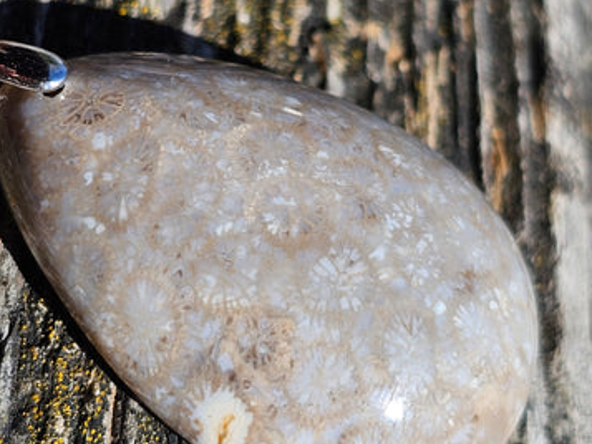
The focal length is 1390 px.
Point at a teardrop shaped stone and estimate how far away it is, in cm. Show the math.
Pixel: (279, 274)
Opposite edges: (5, 90), (503, 438)
Span in the image = √((503 - 5)² + (438 - 90)²) = 608 px
Real span ≈ 3.9 cm
Distance from the camera = focal length × real span / span in the image = 1390 × 3.9 / 608 = 8.9 cm
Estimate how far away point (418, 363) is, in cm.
8.8
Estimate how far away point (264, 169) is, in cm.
9.1
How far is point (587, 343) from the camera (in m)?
0.10
